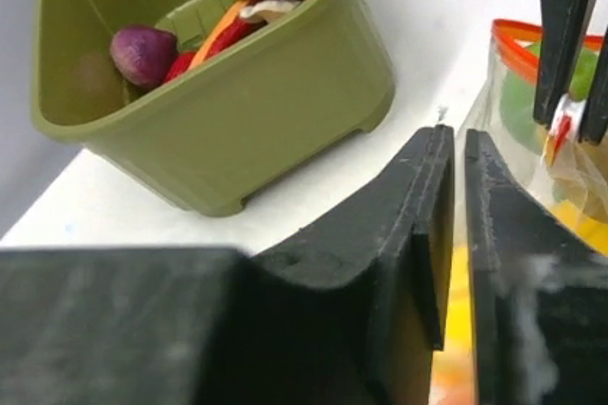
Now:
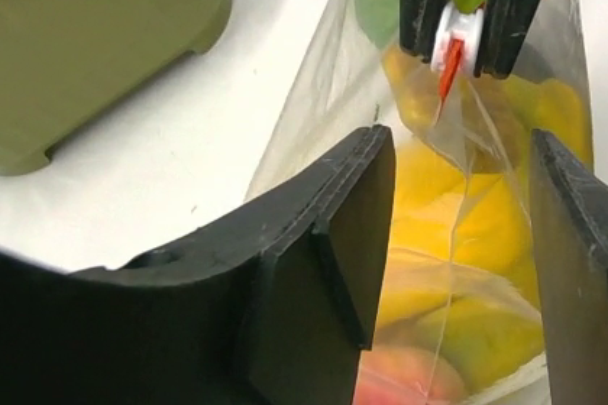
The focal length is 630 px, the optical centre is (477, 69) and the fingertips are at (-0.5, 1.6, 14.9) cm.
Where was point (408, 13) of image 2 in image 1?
[540, 99]
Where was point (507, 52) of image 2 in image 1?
[598, 127]
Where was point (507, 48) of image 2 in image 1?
[598, 124]
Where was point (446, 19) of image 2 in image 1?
[562, 103]
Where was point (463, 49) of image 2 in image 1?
[571, 123]
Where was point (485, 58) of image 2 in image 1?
[585, 130]
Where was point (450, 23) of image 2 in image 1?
[565, 106]
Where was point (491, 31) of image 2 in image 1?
[589, 112]
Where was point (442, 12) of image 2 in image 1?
[560, 98]
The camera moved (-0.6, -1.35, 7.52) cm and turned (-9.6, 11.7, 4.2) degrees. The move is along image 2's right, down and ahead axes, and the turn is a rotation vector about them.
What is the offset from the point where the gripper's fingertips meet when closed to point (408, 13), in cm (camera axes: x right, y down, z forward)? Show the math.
Same point in image 1: (540, 99)
Lens distortion: small
Without the rotation = (540, 99) rotated by (9.6, -11.7, -4.2) degrees = (409, -7)
Shift in y = -7 - 13 = -20 px
Pixels from centre = -7 - 69 = -76 px
Depth = (focal length × move down - pixels from centre × move ahead) / shift = (630 × (-1.35) - (-76) × 7.52) / (-20) = (-850.5 - (-571.52)) / (-20) = -278.98 / (-20) = 13.9 cm
Right of the camera = (x - centre x) × depth / focal length = (408 - 477) × 13.9 / 630 = -1.5 cm
Down from the camera = (y - centre y) × depth / focal length = (13 - 69) × 13.9 / 630 = -1.2 cm
Offset = (right, down, depth) - fingertips = (-1.5, -1.2, 13.9) - (-0.5, 1.6, 14.9) = (-1.0, -2.8, -1.0) cm
If I closed now, would that point be between the fingertips? no
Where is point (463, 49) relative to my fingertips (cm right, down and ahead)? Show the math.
Same point in image 1: (571, 123)
Lens distortion: small
Without the rotation = (571, 123) rotated by (9.6, -11.7, -4.2) degrees = (441, 15)
Shift in y = 15 - 49 = -34 px
Pixels from centre = 15 - 69 = -54 px
Depth = (focal length × move down - pixels from centre × move ahead) / shift = (630 × (-1.35) - (-54) × 7.52) / (-34) = (-850.5 - (-406.08)) / (-34) = -444.42 / (-34) = 13.1 cm
Right of the camera = (x - centre x) × depth / focal length = (463 - 477) × 13.1 / 630 = -0.3 cm
Down from the camera = (y - centre y) × depth / focal length = (49 - 69) × 13.1 / 630 = -0.4 cm
Offset = (right, down, depth) - fingertips = (-0.3, -0.4, 13.1) - (-0.5, 1.6, 14.9) = (0.2, -2.0, -1.8) cm
If I closed now, would that point be between the fingertips? no
